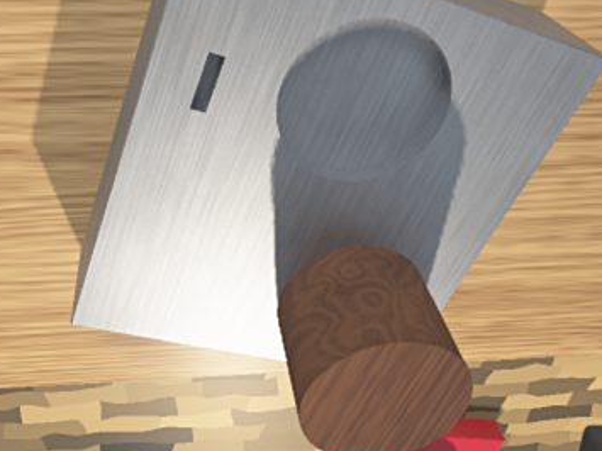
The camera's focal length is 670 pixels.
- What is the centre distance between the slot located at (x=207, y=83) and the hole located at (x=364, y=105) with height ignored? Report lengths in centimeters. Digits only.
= 5
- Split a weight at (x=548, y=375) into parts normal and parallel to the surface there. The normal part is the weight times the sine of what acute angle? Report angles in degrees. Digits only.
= 90
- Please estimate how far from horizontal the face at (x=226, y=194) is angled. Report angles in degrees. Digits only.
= 0
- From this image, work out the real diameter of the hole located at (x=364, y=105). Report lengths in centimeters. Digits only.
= 5
